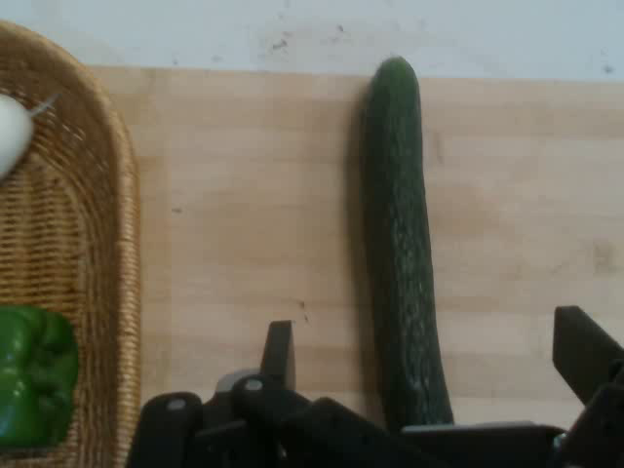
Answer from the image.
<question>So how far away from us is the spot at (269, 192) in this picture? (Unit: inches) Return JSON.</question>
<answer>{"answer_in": 13.8}</answer>
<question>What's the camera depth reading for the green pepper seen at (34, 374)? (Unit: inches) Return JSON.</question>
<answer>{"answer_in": 11.4}</answer>
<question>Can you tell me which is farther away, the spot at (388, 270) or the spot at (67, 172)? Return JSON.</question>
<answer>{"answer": "spot at (67, 172)"}</answer>
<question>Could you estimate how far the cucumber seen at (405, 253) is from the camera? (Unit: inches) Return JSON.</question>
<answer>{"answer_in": 12.0}</answer>
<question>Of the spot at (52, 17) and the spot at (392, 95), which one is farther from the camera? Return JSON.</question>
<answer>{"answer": "spot at (52, 17)"}</answer>
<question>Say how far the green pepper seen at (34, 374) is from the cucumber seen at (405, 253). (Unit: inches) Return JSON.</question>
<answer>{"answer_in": 7.6}</answer>
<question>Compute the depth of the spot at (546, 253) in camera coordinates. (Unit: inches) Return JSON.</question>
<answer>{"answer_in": 13.5}</answer>
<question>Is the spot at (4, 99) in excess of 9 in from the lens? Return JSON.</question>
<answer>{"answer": true}</answer>
